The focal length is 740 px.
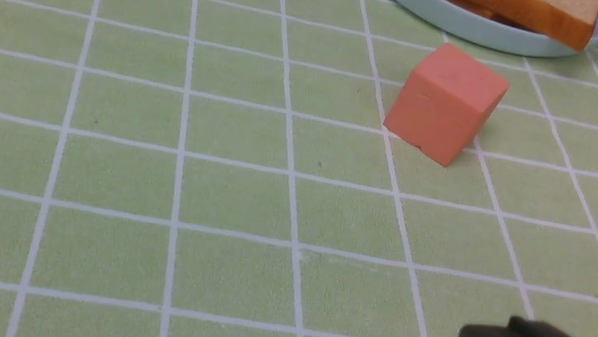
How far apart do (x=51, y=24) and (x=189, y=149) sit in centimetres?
9.3

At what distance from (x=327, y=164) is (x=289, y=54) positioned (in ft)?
0.252

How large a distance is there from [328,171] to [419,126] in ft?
0.170

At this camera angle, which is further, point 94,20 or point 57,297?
point 94,20

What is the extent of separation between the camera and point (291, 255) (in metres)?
0.269

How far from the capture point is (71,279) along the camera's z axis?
9.02 inches

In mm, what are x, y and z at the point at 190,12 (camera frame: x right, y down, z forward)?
(-53, -77, 364)

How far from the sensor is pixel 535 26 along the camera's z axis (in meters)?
0.409

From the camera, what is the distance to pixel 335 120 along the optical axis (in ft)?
1.109

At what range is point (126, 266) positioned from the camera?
9.46 inches

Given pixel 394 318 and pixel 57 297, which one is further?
pixel 394 318

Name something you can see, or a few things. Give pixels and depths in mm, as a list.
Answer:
- red cube (446, 103): 325 mm

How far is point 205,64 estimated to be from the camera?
337 millimetres

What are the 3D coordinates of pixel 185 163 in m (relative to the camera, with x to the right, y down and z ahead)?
(-0.044, -0.002, 0.286)

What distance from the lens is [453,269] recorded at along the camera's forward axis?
0.956ft

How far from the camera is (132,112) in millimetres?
298

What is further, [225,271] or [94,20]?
[94,20]

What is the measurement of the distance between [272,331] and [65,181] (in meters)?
0.091
